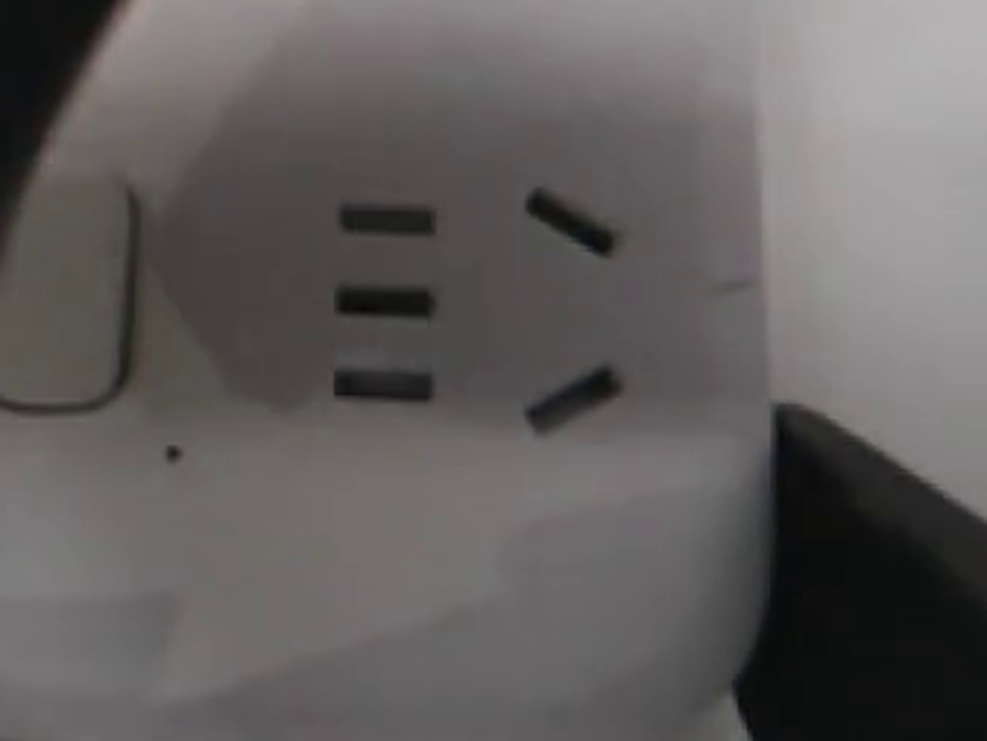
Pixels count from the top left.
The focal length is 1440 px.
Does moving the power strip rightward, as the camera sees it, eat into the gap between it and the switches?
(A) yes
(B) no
B
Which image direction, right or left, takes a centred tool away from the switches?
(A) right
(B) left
A
